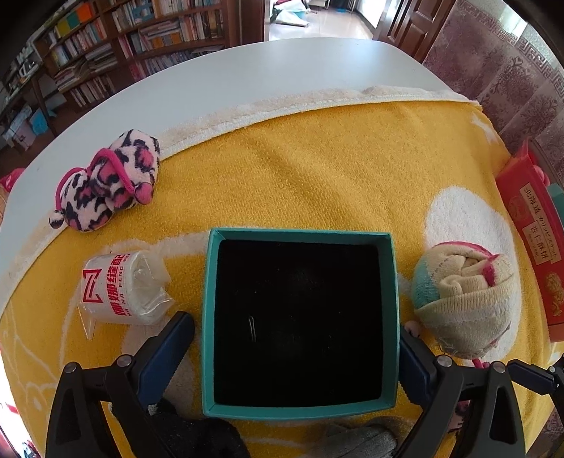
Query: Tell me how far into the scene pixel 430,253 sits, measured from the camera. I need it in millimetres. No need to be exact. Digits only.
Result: 104
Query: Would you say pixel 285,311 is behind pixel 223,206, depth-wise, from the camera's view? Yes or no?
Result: No.
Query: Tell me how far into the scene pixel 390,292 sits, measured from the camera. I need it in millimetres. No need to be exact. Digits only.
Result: 91
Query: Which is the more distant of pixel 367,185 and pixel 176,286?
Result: pixel 367,185
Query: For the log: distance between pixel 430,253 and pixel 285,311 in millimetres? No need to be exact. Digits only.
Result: 86
